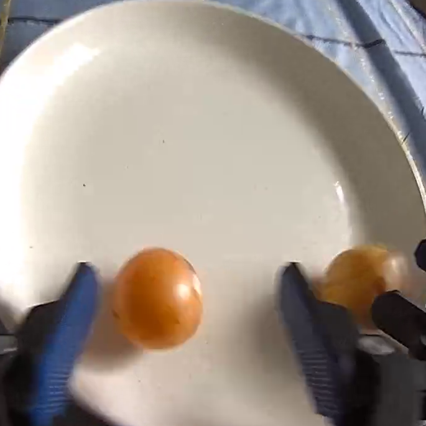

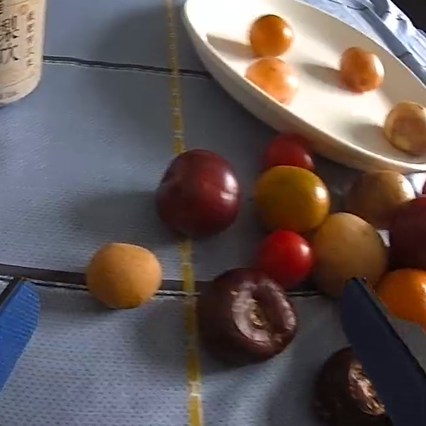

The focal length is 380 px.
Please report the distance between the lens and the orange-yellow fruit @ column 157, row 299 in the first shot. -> Its depth is about 12.8cm.
